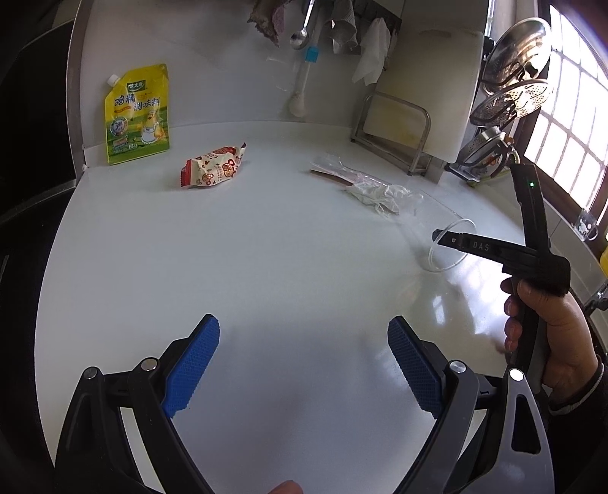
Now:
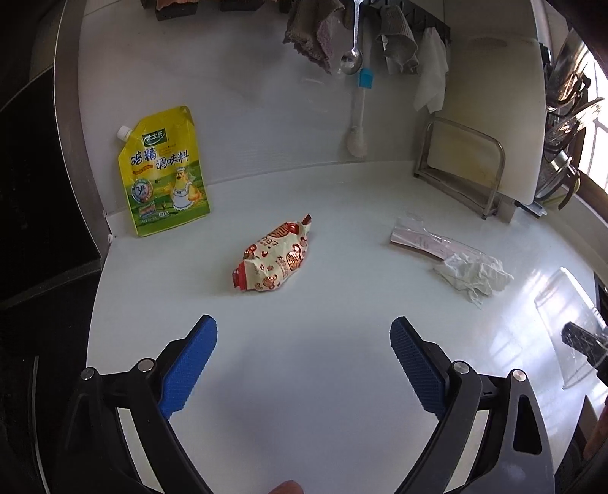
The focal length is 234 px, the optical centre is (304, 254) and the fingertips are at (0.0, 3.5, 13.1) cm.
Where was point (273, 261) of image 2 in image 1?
[212, 166]
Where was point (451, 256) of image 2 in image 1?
[362, 182]
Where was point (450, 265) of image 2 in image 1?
[359, 186]
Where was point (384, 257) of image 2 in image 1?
[303, 178]
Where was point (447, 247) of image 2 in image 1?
[360, 177]
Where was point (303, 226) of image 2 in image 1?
[239, 149]
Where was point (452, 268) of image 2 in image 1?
[361, 188]
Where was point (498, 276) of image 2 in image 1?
[404, 197]
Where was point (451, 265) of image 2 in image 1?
[360, 186]
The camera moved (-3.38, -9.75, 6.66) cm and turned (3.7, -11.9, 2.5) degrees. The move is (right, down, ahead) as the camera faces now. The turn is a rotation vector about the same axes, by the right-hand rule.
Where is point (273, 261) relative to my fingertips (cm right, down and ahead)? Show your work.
In image 1: (212, 166)
Lens distortion: too large to triangulate
Depth by eye ≈ 22.9 cm
Right of the camera = (x − centre x) × depth ÷ focal length = (273 − 304) × 22.9 ÷ 234 = -3.0 cm
Down from the camera = (y − centre y) × depth ÷ focal length = (261 − 254) × 22.9 ÷ 234 = 0.7 cm
From the fingertips = (right, down, depth) − fingertips = (-3.0, 0.7, 22.9) − (0.0, 3.5, 13.1) = (-3.0, -2.8, 9.8) cm
Between the fingers? no
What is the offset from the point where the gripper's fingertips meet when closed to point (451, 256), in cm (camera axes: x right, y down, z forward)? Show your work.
In image 1: (362, 182)
Lens distortion: too large to triangulate
Depth by eye ≈ 25.7 cm
Right of the camera ≈ 19.0 cm
Down from the camera ≈ 0.3 cm
From the fingertips = (right, down, depth) − fingertips = (19.0, 0.3, 25.7) − (0.0, 3.5, 13.1) = (19.0, -3.2, 12.6) cm
Between the fingers? no
